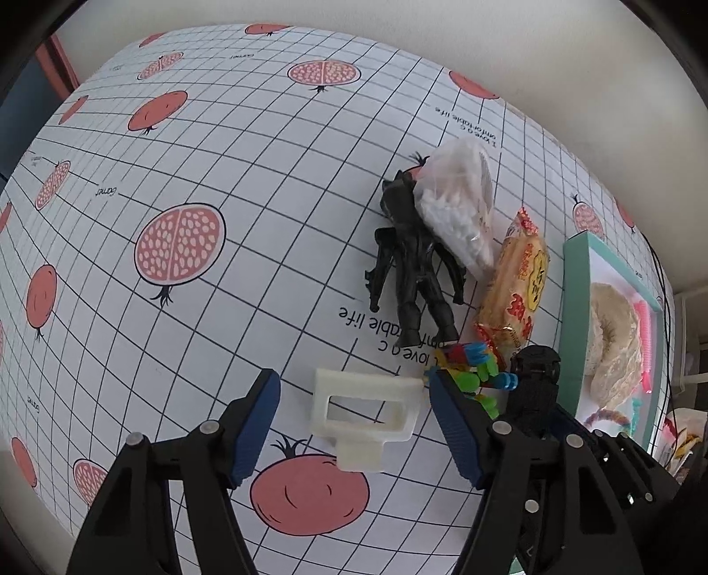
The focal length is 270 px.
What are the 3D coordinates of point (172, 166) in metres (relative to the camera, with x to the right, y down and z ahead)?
(-0.140, -0.107, 0.157)

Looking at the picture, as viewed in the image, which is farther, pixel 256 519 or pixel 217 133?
pixel 217 133

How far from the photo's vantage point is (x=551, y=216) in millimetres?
195

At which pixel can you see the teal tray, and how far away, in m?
(573, 310), 0.162 m

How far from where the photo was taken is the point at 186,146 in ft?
0.529

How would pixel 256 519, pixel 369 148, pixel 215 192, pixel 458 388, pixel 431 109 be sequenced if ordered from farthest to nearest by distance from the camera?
pixel 431 109, pixel 369 148, pixel 215 192, pixel 256 519, pixel 458 388

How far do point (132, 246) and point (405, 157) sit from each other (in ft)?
0.693

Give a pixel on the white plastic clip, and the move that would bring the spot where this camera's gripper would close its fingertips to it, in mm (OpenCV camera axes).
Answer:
[365, 409], offset (7, 25, 13)

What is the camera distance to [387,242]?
0.142 metres

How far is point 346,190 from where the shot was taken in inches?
6.64

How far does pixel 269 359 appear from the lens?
0.142 metres

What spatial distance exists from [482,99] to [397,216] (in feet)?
0.762

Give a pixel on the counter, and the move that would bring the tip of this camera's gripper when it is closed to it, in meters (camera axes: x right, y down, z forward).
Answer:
(247,221), offset (-0.066, -0.086, 0.025)

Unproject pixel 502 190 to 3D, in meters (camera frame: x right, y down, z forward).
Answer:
(0.125, -0.096, 0.190)

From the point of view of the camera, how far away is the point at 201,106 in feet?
0.562

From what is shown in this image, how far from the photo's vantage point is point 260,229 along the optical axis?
156 millimetres

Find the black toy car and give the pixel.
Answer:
(535, 381)

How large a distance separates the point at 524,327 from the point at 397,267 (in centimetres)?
8.5

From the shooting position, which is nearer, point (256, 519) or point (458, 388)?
point (458, 388)

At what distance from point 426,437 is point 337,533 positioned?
0.086m

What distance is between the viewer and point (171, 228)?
148 millimetres
